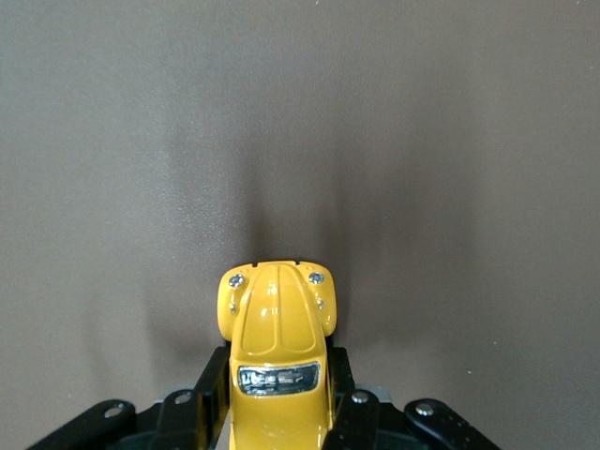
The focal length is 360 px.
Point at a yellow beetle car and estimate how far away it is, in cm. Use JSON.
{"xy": [276, 305], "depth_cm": 13.6}
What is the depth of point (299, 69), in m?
0.150
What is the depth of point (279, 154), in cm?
15.4
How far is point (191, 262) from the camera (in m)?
0.157
